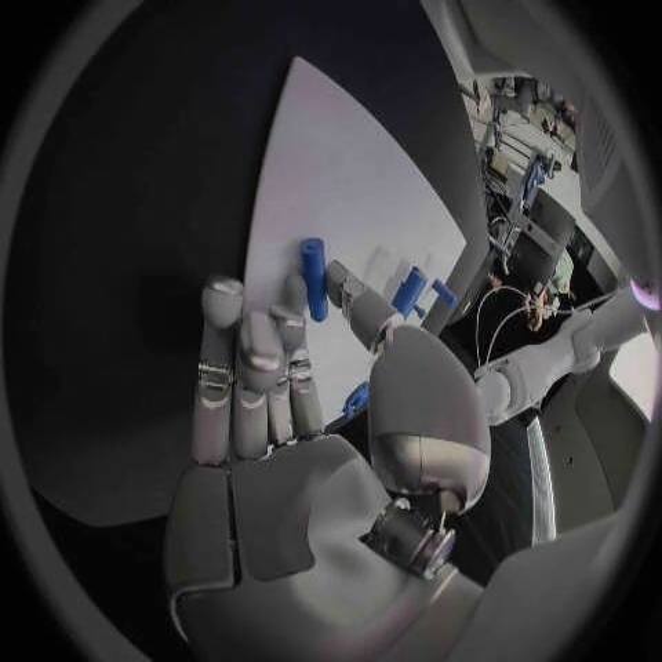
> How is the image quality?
Dim, slightly blurry, with fisheye distortion.
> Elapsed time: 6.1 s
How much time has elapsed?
6.1 seconds have elapsed.
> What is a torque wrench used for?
It tightens a bolt or nut to a specific torque.
> Report the depth value at the small blue peg located at 313,276. Use centimetres.
11.9 centimeters
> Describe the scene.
A grey robotic hand reaches over a pale board on a dark surface, with its fingertips near a blue cylinder. A few other blue parts lie close by. Another pale robotic limb and a cluttered area with cables are visible on the right.
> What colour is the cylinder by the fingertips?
Blue.
